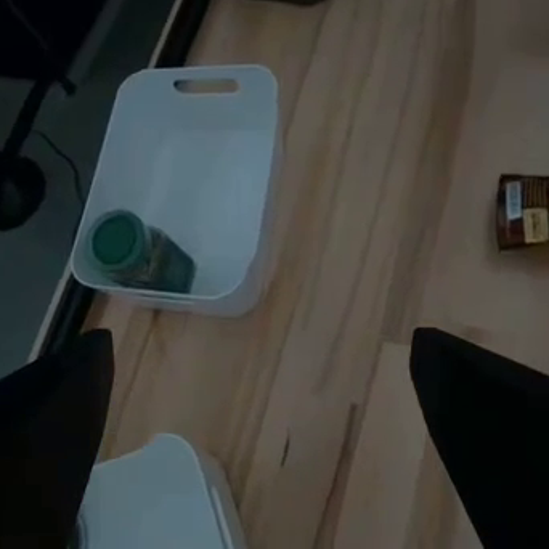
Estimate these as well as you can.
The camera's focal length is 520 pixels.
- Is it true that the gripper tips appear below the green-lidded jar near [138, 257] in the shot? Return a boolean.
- true
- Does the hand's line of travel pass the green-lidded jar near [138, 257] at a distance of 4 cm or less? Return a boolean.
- false
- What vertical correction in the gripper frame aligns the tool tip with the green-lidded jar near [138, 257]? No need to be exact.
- 6 cm down
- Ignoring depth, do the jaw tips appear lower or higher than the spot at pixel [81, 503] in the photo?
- higher
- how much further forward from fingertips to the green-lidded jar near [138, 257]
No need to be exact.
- 23 cm
